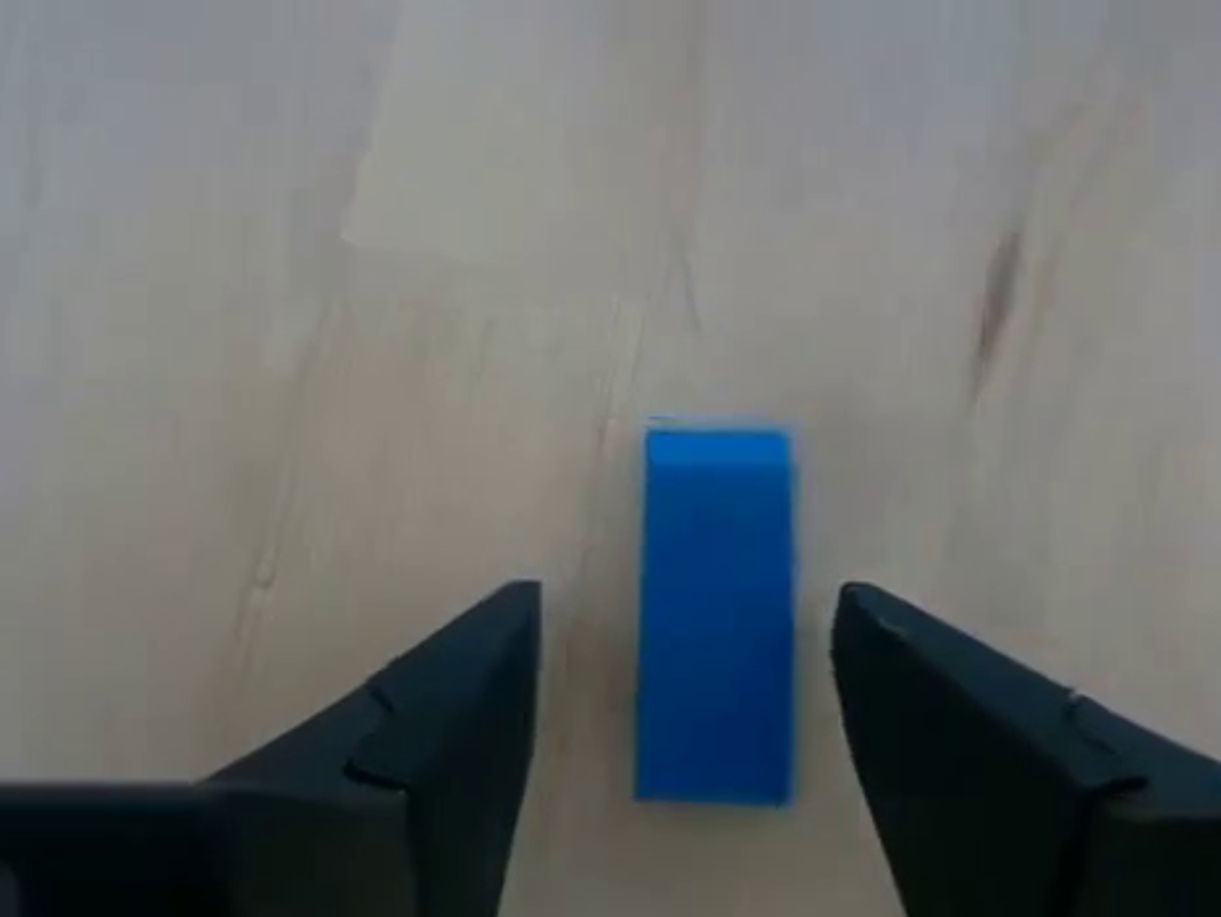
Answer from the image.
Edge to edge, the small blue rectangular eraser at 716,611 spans 2 cm.
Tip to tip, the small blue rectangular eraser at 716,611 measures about 5 cm.
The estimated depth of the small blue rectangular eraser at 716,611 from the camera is 11 cm.
